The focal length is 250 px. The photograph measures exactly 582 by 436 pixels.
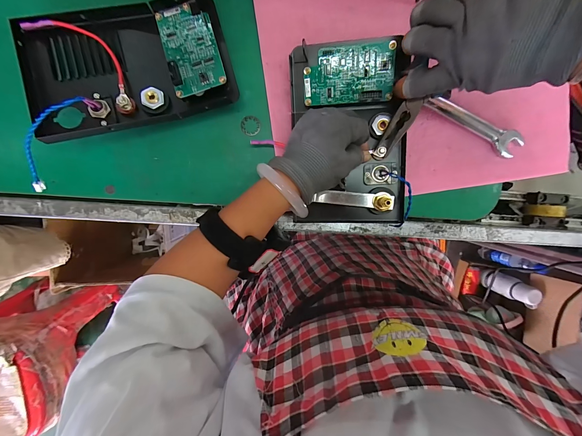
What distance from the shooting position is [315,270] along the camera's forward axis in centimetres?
34.8

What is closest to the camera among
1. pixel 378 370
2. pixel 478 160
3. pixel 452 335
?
pixel 378 370

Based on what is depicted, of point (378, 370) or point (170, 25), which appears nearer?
point (378, 370)

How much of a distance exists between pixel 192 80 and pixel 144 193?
0.473 ft

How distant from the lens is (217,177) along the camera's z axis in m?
0.318

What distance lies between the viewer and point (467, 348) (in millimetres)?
175

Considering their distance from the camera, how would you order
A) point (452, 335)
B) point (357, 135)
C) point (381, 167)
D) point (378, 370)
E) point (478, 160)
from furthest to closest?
1. point (478, 160)
2. point (381, 167)
3. point (357, 135)
4. point (452, 335)
5. point (378, 370)

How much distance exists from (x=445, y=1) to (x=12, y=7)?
49.0cm

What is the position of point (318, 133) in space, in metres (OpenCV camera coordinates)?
(0.026, -0.078, 0.235)

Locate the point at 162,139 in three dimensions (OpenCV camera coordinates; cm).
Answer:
(-15.3, -9.4, 30.2)

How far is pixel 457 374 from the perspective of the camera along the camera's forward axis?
14.7 centimetres

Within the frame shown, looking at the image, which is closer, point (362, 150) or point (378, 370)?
point (378, 370)

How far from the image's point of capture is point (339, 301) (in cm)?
29.6

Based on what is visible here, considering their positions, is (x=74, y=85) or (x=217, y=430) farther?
(x=74, y=85)

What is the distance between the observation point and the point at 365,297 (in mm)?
294

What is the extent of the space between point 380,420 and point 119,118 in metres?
0.355

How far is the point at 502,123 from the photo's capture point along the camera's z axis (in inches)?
12.81

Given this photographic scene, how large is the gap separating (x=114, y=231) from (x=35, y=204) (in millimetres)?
592

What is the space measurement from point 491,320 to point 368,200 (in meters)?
0.939

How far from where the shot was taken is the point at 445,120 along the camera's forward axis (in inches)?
12.37

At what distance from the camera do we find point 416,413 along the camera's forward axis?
17.7 cm

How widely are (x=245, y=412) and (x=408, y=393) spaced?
0.393ft

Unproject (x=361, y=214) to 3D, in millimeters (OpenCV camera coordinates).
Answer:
(85, -4, 309)
